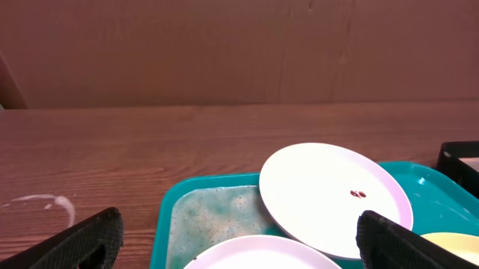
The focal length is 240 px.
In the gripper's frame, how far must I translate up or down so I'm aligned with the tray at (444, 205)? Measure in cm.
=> 15.9 cm down
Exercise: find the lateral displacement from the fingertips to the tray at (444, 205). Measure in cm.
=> 27.9 cm to the right
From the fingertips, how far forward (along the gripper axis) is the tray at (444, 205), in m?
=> 0.184 m
